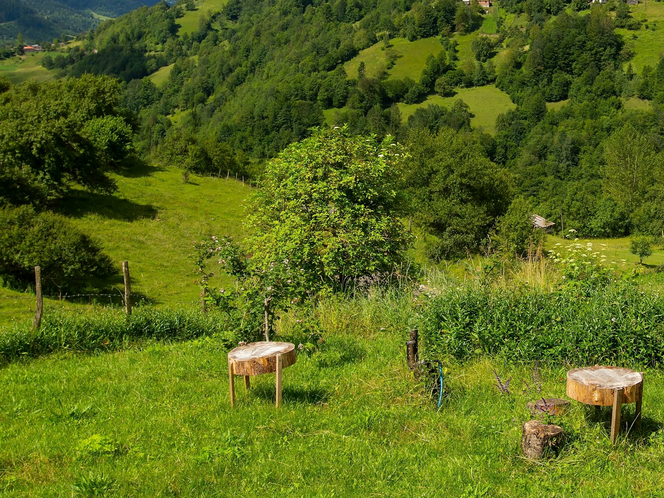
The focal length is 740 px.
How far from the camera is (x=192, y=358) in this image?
40.7ft

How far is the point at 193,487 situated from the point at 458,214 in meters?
48.4

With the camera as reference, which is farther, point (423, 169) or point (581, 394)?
point (423, 169)

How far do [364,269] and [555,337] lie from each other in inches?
296

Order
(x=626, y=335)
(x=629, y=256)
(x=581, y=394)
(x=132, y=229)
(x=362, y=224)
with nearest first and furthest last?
(x=581, y=394)
(x=626, y=335)
(x=362, y=224)
(x=132, y=229)
(x=629, y=256)

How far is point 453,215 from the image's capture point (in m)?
54.3

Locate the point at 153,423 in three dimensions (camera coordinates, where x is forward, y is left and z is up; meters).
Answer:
(9.21, 1.80, -1.93)

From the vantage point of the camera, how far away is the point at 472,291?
12.5 meters

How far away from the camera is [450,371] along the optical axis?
34.8ft

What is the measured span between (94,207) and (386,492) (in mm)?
41818

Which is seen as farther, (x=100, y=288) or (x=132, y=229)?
(x=132, y=229)

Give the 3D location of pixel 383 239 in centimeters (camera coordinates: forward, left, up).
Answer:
(1841, -141, 24)

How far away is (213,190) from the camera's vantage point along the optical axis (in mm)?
56026

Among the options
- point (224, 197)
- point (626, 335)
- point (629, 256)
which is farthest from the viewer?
point (629, 256)

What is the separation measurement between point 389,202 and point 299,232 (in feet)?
10.2

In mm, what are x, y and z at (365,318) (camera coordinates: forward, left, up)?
(14144, -769, -1286)

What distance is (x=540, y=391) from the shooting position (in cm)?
967

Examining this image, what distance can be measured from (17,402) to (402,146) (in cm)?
1311

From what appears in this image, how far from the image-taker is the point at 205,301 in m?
13.5

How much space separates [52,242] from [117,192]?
18687 millimetres

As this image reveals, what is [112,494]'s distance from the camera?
7223mm

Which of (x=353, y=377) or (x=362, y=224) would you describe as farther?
(x=362, y=224)

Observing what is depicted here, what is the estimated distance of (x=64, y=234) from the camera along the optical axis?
1302 inches
